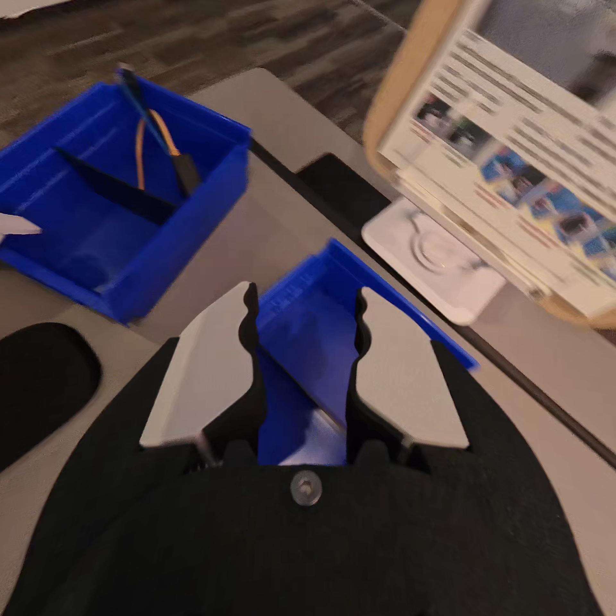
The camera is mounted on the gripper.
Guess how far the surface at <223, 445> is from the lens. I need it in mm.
65 mm
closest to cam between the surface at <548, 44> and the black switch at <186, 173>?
The surface at <548, 44>
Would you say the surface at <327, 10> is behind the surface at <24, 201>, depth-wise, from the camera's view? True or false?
True
